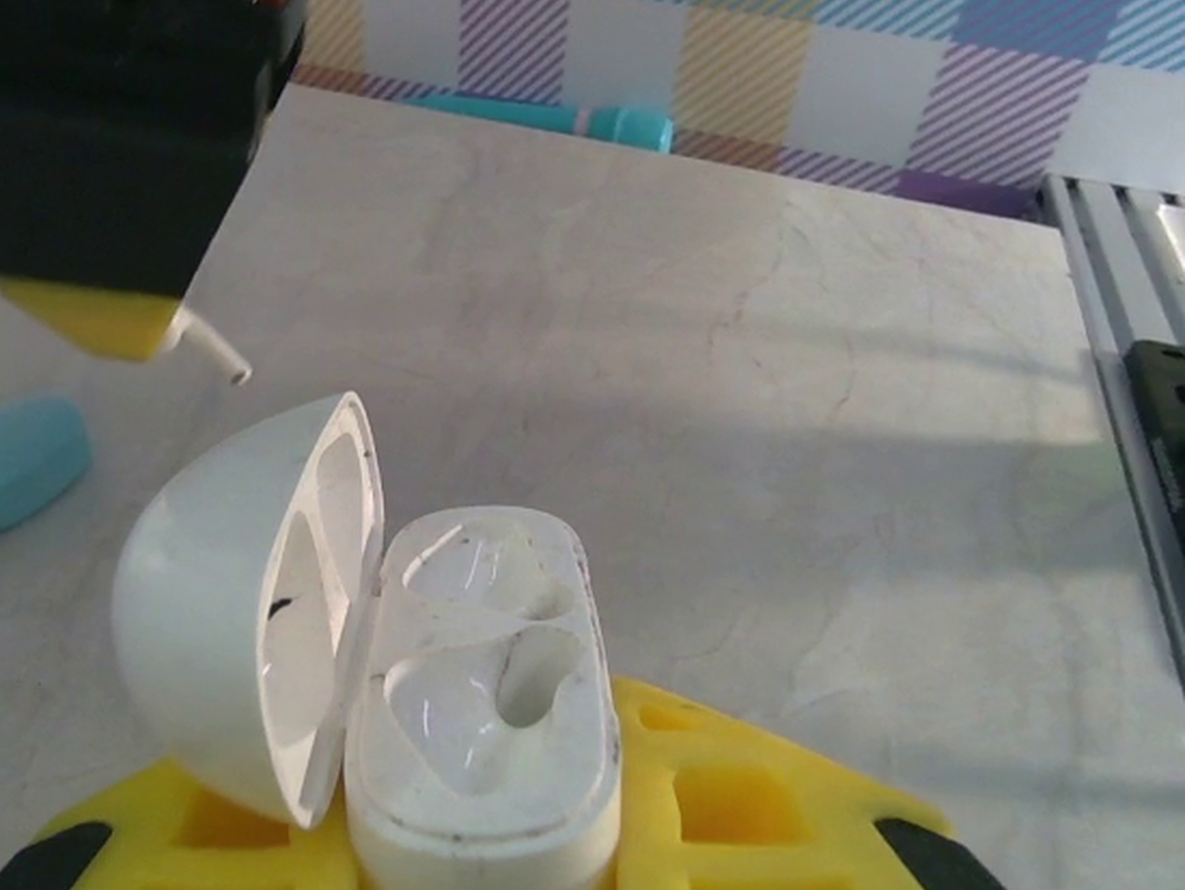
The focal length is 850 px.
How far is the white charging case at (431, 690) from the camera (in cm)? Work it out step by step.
True size ≈ 4.2 cm
Endpoints: (165, 487), (617, 832)
Size in pixels = √((617 − 165)² + (832 − 487)²) = 569 px
Distance = focal length × true size ÷ size in pixels = 850 × 4.2 ÷ 569 = 6.3 cm
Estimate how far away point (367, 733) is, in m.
0.060
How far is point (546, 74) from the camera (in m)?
0.671
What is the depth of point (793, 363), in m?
0.407
